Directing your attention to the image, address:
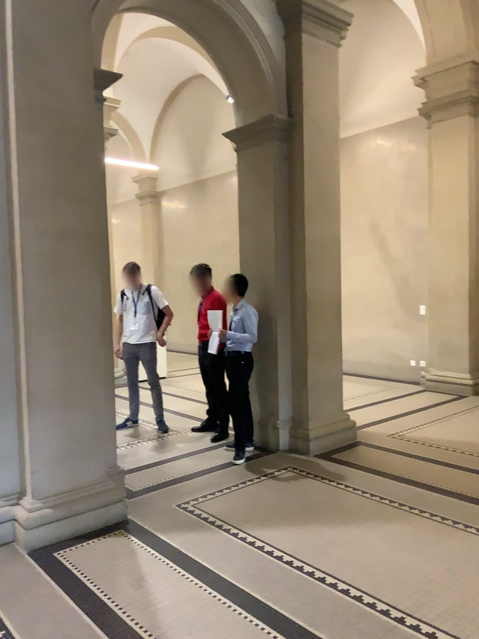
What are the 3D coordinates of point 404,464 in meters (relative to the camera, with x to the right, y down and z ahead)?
(1.40, 1.28, 4.47)

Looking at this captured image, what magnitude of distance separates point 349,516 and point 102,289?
230 centimetres

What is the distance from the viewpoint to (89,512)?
3531mm

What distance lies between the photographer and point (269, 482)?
4.27 meters

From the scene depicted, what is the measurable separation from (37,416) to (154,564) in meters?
1.19

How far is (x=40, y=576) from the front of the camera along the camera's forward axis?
294 cm

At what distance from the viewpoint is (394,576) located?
2.84 metres

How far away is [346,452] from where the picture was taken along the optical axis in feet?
16.1

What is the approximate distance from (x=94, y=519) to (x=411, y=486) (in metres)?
2.34

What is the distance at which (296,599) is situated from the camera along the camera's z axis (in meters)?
2.66

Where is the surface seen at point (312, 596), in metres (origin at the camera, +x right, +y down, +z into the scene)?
(0.37, 1.44, 2.68)

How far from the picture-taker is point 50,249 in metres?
3.43

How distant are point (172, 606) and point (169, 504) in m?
1.20

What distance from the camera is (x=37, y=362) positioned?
343 cm

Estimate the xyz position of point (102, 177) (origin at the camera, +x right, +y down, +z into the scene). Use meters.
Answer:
(-0.95, -0.94, 3.69)

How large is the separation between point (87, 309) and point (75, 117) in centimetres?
128

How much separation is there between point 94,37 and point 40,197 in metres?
1.17

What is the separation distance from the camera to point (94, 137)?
3607 millimetres
